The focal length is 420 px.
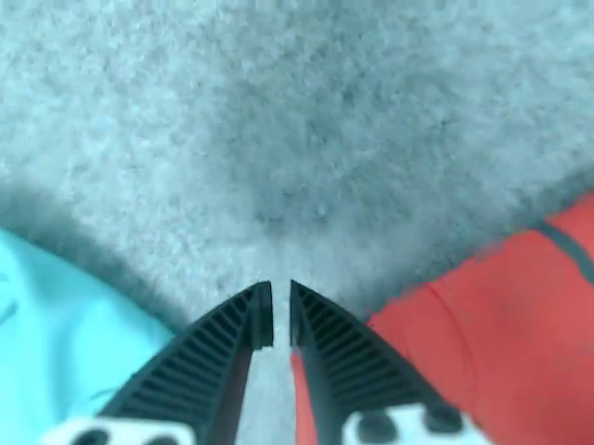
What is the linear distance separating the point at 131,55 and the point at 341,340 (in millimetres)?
122

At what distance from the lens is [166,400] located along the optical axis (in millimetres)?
83

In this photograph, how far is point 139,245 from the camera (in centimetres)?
16.1

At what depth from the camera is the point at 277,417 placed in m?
0.167

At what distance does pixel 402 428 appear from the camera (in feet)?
0.238

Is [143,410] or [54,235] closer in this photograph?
[143,410]

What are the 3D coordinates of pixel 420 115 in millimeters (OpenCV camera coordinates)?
(42, -36, 140)

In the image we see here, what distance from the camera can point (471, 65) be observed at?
0.136m

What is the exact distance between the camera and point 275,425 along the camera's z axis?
0.168m

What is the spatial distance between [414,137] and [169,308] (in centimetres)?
11.1

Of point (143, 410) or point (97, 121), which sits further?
point (97, 121)

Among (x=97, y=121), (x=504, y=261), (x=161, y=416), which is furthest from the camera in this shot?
(x=97, y=121)

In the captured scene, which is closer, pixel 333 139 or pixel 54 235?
pixel 333 139

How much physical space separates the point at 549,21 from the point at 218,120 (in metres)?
0.111

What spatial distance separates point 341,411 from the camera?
81mm

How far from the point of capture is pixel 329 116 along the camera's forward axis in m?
0.144

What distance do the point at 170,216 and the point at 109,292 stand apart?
0.034 metres

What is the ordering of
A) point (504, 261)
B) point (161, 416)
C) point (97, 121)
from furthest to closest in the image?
point (97, 121)
point (504, 261)
point (161, 416)

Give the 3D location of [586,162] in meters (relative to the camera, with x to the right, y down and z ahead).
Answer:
(0.094, -0.020, 0.135)

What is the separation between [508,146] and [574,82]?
0.027 m

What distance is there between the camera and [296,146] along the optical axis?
14.7cm

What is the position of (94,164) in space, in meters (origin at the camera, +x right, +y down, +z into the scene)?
(-0.076, -0.022, 0.158)
